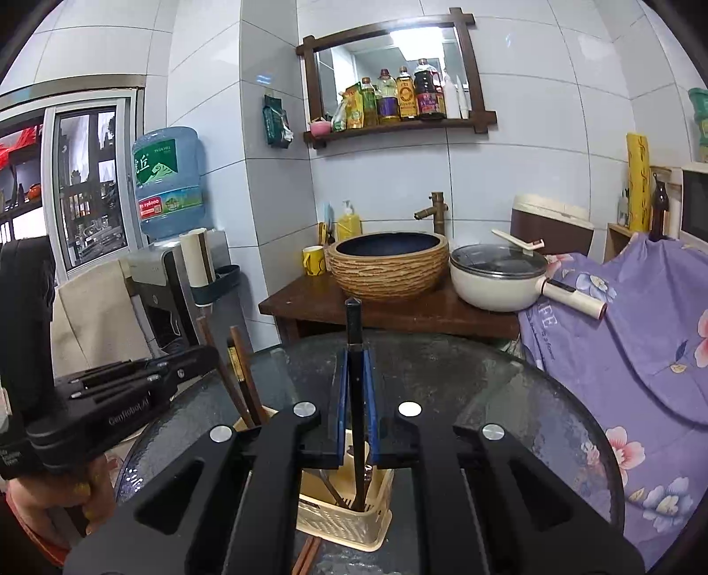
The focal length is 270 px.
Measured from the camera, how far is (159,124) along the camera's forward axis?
0.82 m

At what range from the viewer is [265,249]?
2.986 feet

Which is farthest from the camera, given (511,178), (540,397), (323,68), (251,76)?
(323,68)

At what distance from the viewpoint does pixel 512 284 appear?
56.1 cm

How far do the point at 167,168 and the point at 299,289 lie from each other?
25.23 inches

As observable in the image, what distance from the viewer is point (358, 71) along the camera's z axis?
0.88 m

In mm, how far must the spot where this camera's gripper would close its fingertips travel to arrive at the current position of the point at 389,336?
501

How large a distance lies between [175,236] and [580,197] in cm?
150.2

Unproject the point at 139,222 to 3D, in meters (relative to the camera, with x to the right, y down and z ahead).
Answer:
(-0.898, -0.265, 0.854)

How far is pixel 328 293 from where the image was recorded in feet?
2.96

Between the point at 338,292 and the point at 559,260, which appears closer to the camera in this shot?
the point at 559,260

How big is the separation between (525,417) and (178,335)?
1046 mm

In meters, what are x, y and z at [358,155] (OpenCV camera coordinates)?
(0.018, -0.534, 1.026)

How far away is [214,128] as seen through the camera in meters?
0.76

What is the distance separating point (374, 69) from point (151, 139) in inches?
34.84

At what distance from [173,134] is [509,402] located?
112.9cm

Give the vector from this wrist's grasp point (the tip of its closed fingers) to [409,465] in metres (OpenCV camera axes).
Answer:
(0.015, 0.017, -0.063)

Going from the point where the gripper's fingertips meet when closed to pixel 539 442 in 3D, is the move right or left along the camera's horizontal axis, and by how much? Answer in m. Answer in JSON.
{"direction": "right", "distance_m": 0.266}

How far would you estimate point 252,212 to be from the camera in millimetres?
834

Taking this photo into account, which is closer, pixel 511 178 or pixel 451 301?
pixel 451 301

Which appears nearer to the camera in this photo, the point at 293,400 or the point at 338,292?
the point at 293,400

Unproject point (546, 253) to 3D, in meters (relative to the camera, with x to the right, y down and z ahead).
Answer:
(0.575, -0.097, 0.664)

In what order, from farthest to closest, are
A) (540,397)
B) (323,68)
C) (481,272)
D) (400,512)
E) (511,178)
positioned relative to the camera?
(323,68), (511,178), (481,272), (540,397), (400,512)

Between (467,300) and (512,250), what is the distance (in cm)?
20.7

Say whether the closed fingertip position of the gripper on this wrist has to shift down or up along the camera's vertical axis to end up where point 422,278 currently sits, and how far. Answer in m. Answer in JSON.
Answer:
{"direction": "up", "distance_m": 0.055}

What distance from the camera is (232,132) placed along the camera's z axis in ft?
2.45

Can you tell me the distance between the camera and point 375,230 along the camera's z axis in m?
1.12
